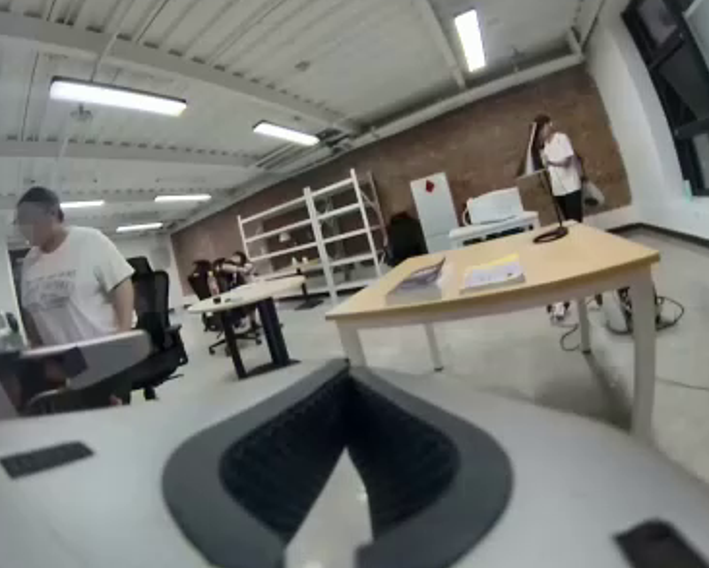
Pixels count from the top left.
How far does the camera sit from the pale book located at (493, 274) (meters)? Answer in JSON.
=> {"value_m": 0.9}
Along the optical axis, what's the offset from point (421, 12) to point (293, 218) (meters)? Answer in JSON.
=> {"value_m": 3.6}
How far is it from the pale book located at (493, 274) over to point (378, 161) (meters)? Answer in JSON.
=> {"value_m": 4.5}
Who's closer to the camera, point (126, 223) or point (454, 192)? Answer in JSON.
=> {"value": "point (454, 192)"}
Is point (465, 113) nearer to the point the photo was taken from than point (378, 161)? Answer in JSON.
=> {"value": true}
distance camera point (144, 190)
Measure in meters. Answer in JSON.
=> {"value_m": 4.8}
